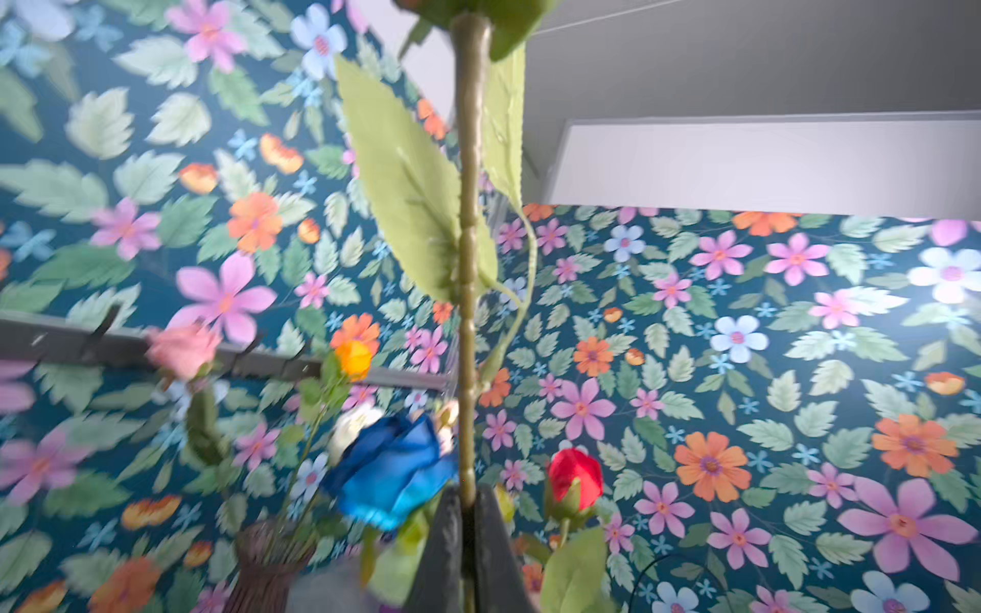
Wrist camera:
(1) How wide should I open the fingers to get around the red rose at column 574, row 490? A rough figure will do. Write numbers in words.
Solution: five centimetres
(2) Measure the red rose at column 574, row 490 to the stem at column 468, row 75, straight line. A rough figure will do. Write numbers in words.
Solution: thirty-two centimetres
